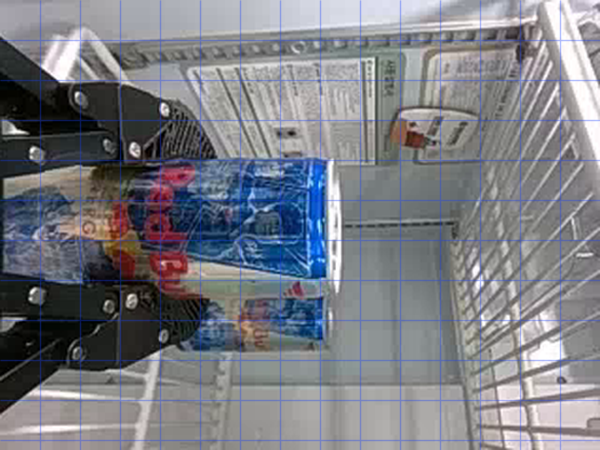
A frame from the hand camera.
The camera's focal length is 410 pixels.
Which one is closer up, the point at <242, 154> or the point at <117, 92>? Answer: the point at <117, 92>
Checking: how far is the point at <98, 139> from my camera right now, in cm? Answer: 13.4 cm
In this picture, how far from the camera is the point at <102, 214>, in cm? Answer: 15.3 cm
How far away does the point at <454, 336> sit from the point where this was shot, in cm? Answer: 47.2 cm
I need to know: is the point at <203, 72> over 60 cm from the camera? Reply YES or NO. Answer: NO
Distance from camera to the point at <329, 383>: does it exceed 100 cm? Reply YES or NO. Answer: NO
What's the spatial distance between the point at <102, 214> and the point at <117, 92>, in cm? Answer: 4.3 cm
